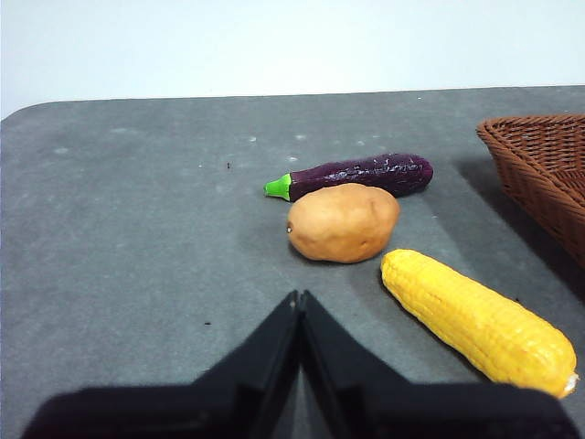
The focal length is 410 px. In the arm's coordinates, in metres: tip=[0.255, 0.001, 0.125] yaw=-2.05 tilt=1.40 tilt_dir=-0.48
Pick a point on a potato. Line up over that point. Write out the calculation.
Potato: pixel (343, 222)
Where the gripper would land: below the image
Offset right in the image ≈ 0.032 m
Offset up in the image ≈ 0.159 m
Image right, in the arm's axes = (cos(yaw), sin(yaw)) = (cos(-2.05), sin(-2.05)) = (-0.461, -0.887)
Image up, in the arm's axes = (-sin(yaw), cos(yaw)) = (0.887, -0.461)
Move = offset right × image right + offset up × image up = 0.032 × (-0.461, -0.887) + 0.159 × (0.887, -0.461) = (0.126, -0.102) m
New position = tip + move = (0.255, 0.001) + (0.126, -0.102) = (0.381, -0.101) m
Length of the move = √(0.126² + (-0.102)²) = 0.162 m
Lined up already (within 0.02 m)? 0.162 ≥ 0.02, so no
